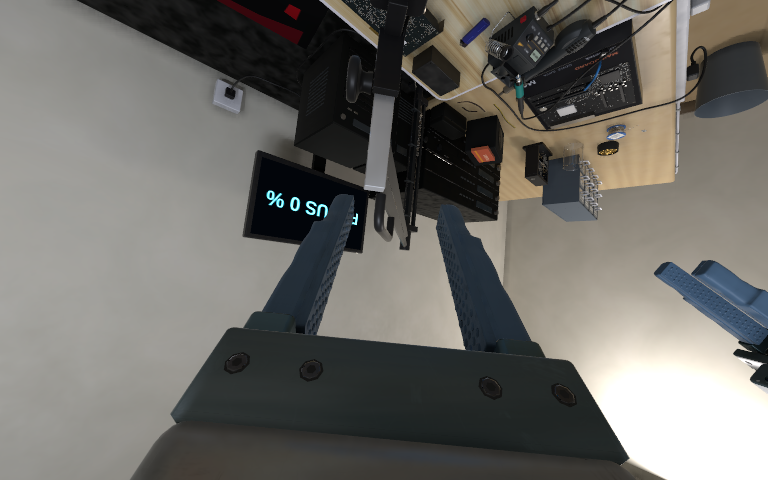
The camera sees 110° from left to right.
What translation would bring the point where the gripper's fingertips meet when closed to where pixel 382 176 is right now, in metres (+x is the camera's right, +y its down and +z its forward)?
(-0.009, -0.033, 0.045)

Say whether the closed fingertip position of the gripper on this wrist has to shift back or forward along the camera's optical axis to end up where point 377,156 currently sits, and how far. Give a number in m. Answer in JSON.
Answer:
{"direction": "forward", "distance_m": 0.046}

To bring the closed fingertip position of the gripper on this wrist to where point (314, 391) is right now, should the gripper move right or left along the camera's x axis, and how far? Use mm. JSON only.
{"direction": "left", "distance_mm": 21}

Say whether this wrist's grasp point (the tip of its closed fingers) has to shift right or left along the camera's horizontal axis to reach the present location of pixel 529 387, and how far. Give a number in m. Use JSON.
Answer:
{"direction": "right", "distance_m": 0.023}

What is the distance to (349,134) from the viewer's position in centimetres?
75.8

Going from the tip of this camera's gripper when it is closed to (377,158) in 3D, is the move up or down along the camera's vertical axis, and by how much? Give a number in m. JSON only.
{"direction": "up", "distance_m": 0.047}

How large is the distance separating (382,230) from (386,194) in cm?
3.7

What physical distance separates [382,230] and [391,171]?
6.9 cm

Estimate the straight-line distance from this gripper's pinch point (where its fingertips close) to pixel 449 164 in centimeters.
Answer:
97.2

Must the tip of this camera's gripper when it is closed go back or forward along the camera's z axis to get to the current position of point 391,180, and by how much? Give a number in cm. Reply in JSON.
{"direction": "forward", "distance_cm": 14.2}

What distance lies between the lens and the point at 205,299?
0.93 m

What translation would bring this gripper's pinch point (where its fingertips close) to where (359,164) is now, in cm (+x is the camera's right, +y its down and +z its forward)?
(-9.6, -25.6, 80.9)

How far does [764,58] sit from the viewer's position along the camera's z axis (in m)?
1.45

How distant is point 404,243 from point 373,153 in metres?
0.54

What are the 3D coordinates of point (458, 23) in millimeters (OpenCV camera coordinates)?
(171, -496, 618)

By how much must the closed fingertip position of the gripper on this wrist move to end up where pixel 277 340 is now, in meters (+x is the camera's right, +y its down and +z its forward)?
(-0.031, 0.040, -0.107)

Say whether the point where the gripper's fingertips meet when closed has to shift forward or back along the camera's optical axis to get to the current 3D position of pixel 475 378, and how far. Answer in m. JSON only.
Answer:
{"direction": "back", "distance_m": 0.110}

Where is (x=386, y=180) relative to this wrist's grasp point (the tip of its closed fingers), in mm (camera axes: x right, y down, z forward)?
(-5, -34, 67)

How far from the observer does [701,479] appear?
61.63 inches

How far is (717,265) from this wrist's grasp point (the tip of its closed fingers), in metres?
0.29
